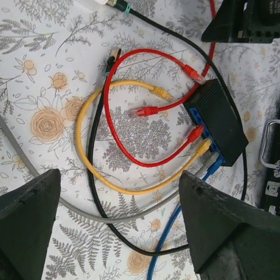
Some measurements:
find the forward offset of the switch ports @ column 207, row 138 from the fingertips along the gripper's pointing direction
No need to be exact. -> 19 centimetres
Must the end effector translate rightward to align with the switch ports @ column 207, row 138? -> Yes
